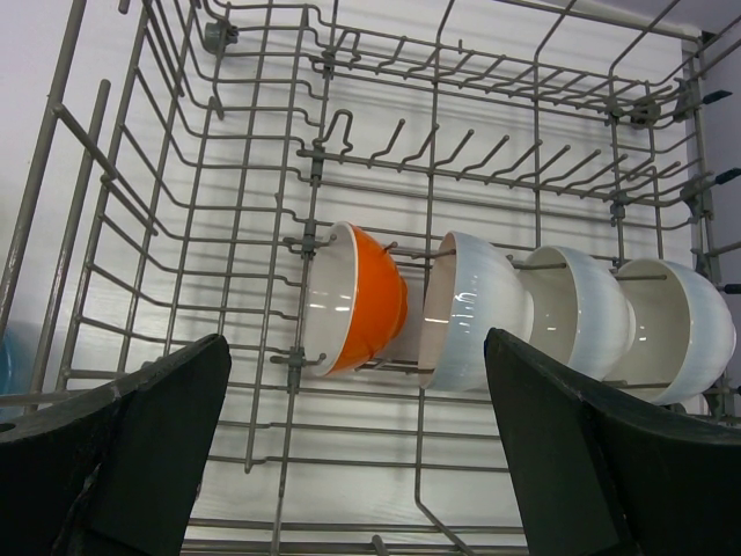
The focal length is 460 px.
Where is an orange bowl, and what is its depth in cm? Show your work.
Pixel: (373, 295)
Edge pixels: (349, 370), (364, 231)
Size in the image = √((364 - 349)² + (370 - 231)²) = 140 px
Physical size ≈ 9.8 cm
Distance from the camera = focal length × physical size / size in the image = 460 × 9.8 / 140 = 32.2 cm
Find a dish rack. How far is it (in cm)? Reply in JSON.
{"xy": [174, 232], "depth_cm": 39.4}
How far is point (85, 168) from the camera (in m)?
0.22
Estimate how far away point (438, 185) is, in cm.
44.5
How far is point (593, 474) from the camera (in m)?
0.08
